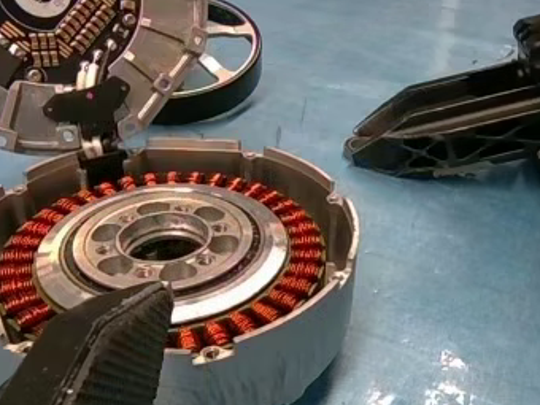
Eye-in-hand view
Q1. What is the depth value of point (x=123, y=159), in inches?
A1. 7.4 inches

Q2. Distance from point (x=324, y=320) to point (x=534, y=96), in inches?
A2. 5.4 inches

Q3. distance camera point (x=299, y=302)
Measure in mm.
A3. 144 millimetres

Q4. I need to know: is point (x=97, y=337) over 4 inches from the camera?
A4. No

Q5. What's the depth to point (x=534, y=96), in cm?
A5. 22.3 centimetres

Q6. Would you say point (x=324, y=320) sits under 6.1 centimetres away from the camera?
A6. No

